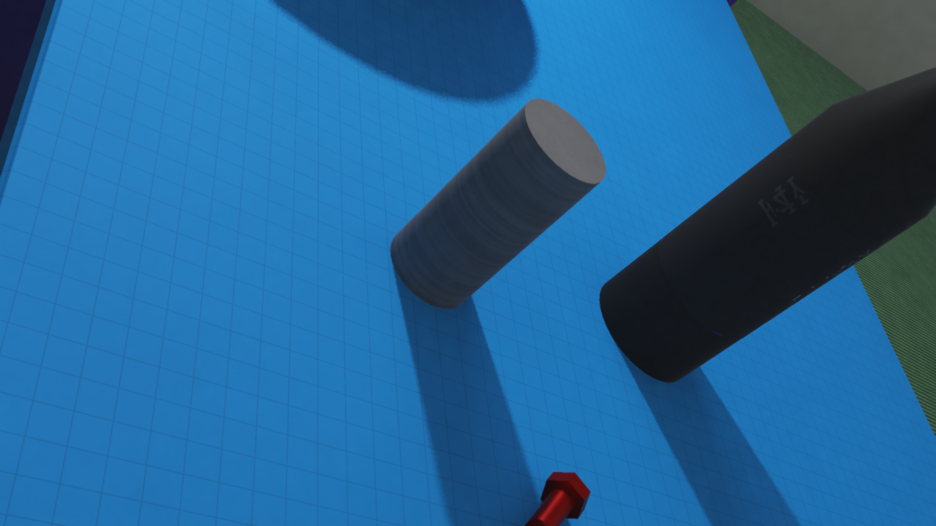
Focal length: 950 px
Ranking the spot at pixel <223, 433> and the spot at pixel <527, 196> by depth, the farther comes out as the spot at pixel <527, 196>.
The cylinder near <497, 204> has a depth from the camera of thirty-four centimetres.
In camera coordinates, the spot at pixel <550, 153> has a depth of thirty-three centimetres.
Relative to the camera, the spot at pixel <853, 211> sits at a depth of thirty-eight centimetres.
Relative to the camera, the spot at pixel <627, 256> sits at a depth of fifty-one centimetres.
